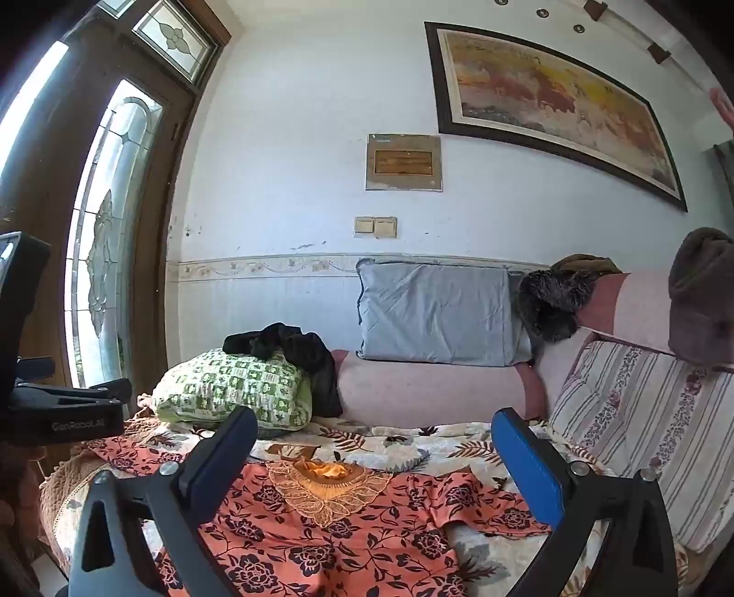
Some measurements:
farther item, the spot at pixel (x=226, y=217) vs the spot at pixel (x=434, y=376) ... spot at pixel (x=226, y=217)
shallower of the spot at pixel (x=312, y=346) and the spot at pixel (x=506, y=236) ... spot at pixel (x=312, y=346)
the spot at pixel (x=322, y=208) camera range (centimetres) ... 113.2
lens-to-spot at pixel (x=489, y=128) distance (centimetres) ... 102.7
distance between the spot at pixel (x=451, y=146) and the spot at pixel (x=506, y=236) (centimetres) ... 48.1
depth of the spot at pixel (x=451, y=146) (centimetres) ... 105.9
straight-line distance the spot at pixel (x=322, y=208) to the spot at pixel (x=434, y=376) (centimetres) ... 82.0
